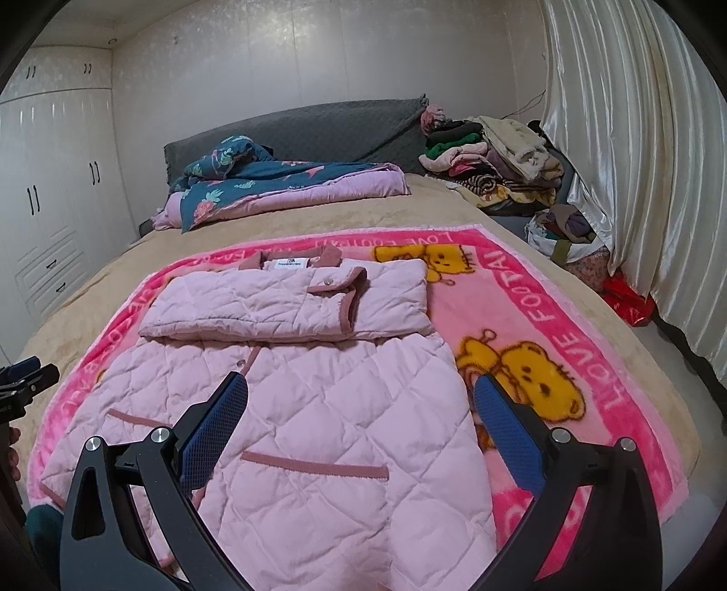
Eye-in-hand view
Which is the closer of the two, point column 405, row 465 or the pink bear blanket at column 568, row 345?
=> point column 405, row 465
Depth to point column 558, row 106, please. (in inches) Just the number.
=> 46.0
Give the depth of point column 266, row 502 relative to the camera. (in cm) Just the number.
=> 18.6
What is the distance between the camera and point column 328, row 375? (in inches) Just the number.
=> 12.8
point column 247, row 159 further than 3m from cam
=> no
